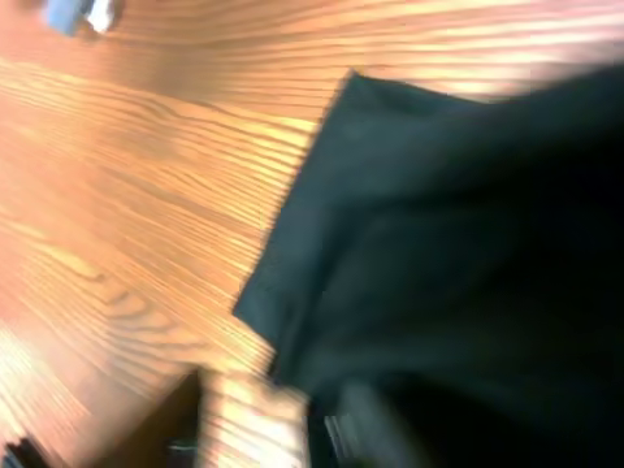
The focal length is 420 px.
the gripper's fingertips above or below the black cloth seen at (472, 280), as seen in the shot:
below
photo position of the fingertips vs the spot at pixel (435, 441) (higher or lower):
higher
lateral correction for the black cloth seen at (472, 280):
right
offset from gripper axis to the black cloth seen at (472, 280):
right 93 millimetres, then down 33 millimetres
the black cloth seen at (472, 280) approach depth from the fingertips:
102 millimetres
